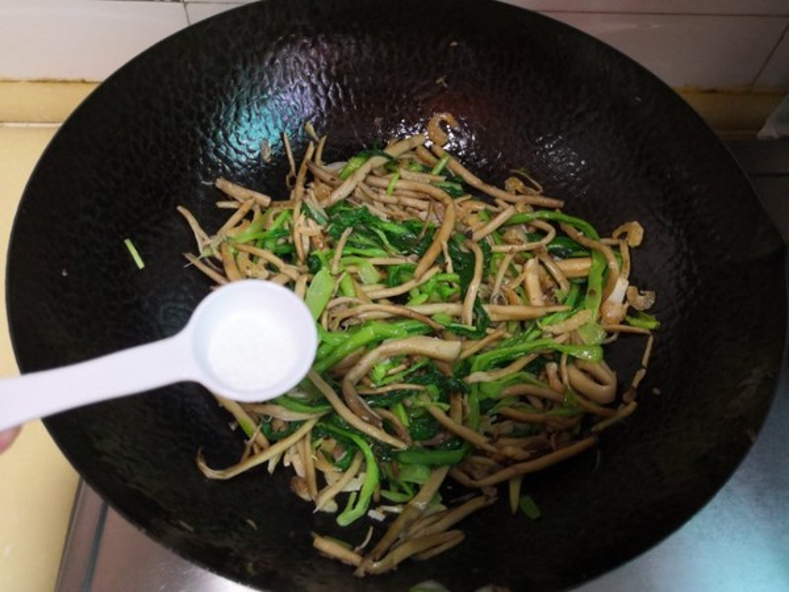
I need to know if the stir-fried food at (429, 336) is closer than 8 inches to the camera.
No.
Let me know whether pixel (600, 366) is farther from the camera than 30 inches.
No.
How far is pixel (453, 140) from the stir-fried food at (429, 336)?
~4.3 inches.
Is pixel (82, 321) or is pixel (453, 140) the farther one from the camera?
Pixel (453, 140).
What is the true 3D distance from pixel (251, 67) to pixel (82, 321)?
~5.5 inches.
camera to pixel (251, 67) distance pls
~19.5 inches.
